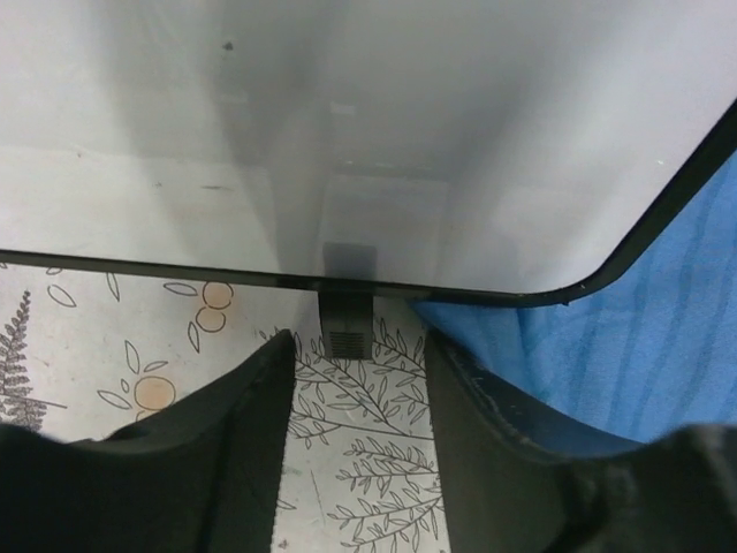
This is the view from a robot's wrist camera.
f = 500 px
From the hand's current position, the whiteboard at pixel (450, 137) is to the right.
